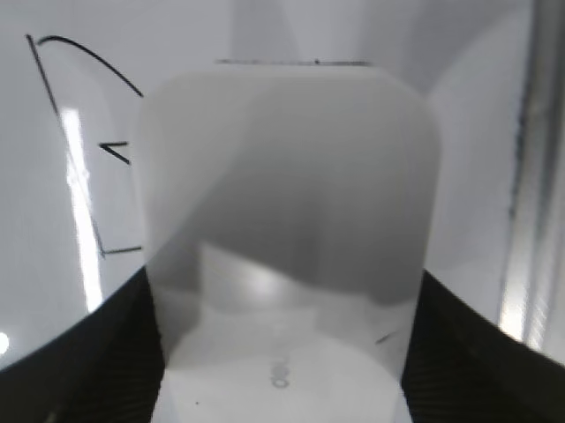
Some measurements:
checking depth order, the point at (146, 85) or the spot at pixel (282, 195) nearer the camera? The spot at pixel (282, 195)
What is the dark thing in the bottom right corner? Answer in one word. Gripper
what is distance of the point at (38, 57) to the camera
In inches, please. Don't use digits. Seven inches
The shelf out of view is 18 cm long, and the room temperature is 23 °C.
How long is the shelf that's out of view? The shelf is 18 cm long.
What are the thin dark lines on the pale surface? They look like marks drawn in dark ink on the pale surface.
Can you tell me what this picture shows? A blurry close-up of a pale, rounded block-like object between dark gripper fingers, in front of a whitish surface with thin dark lines on it.
